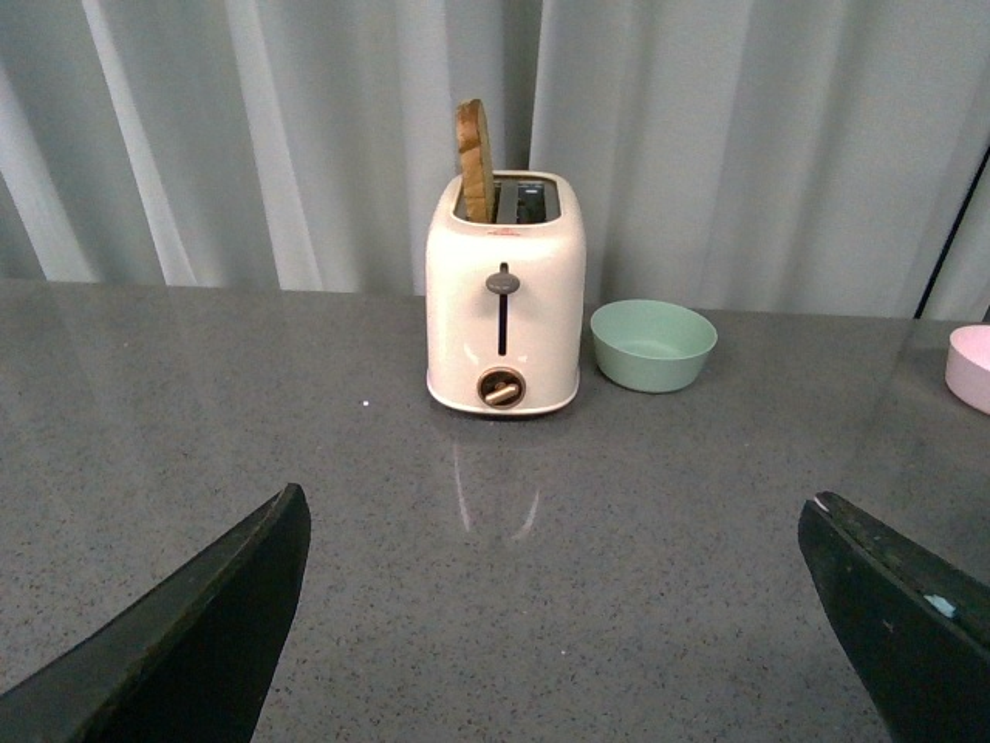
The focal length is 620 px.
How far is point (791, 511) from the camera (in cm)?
44.8
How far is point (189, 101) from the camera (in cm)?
67.0
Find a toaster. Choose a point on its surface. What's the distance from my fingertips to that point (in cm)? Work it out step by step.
Where the fingertips would meet: at (548, 510), depth ≈ 10.2 cm
Toaster: at (506, 277), depth ≈ 44.5 cm
Forward = object depth - fingertip depth = 44.5 - 10.2 = 34.3 cm
Right of the fingertips ≈ 0.0 cm
Down from the fingertips ≈ -9.5 cm
Straight-line distance = √(forward² + right² + down²) = √(34.3² + 0.0² + (-9.5)²) = 35.6 cm
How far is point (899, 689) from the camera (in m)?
0.079
